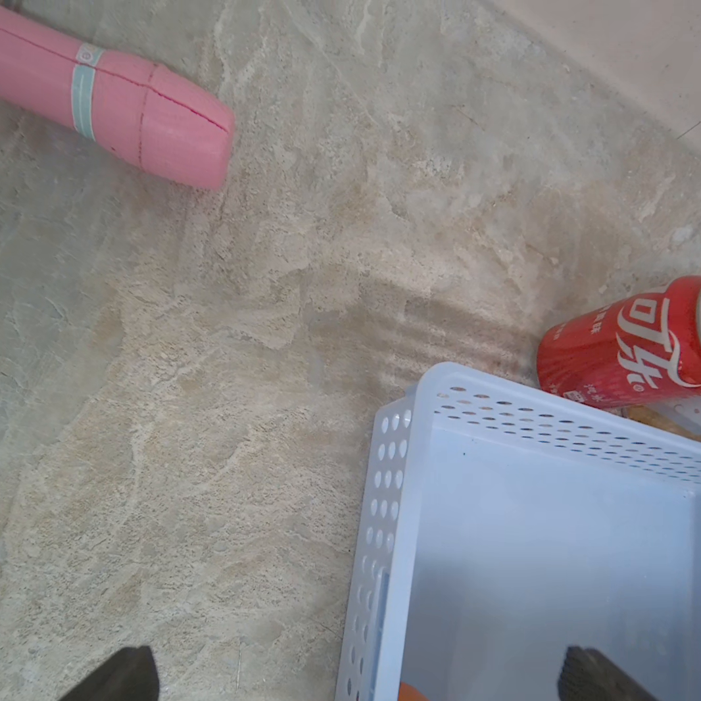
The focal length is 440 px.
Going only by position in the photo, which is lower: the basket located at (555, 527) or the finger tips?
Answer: The finger tips are lower in the photo.
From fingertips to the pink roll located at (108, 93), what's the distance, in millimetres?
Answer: Around 239 millimetres, I'd say.
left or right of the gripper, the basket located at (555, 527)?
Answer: Hmm, right.
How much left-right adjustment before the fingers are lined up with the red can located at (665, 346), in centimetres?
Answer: My estimate is 16 centimetres right.
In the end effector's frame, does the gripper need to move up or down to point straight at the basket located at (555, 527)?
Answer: It's down in the gripper's frame.
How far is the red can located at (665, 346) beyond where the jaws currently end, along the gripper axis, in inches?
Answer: Around 6 inches forward.
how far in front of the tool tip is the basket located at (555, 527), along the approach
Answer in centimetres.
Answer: About 18 centimetres.
